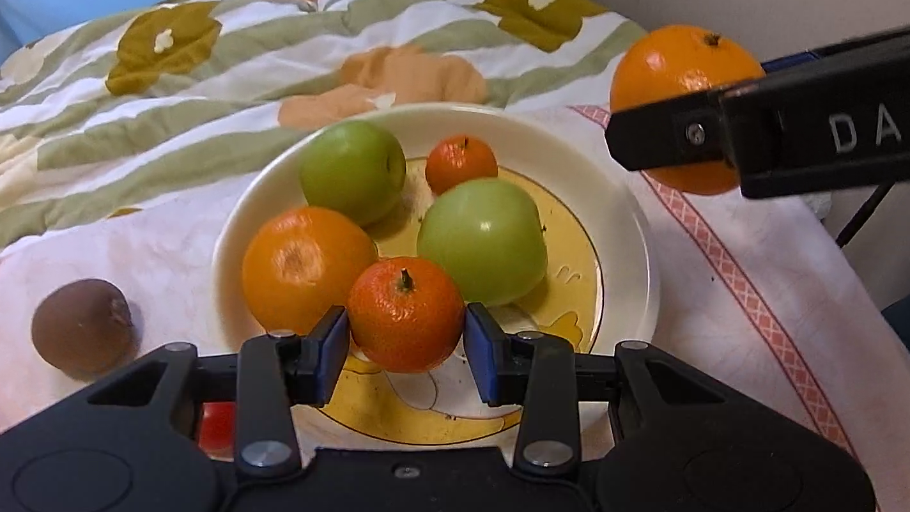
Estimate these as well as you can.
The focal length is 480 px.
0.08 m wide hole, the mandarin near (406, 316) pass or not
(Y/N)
Y
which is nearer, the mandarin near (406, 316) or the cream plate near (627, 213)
the mandarin
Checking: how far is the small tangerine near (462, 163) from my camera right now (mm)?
approx. 236 mm
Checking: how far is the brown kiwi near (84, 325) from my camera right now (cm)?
approx. 18.9 cm
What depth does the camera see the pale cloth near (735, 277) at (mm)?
approx. 211 mm
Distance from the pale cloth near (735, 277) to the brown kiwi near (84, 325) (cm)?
approx. 33.5 cm
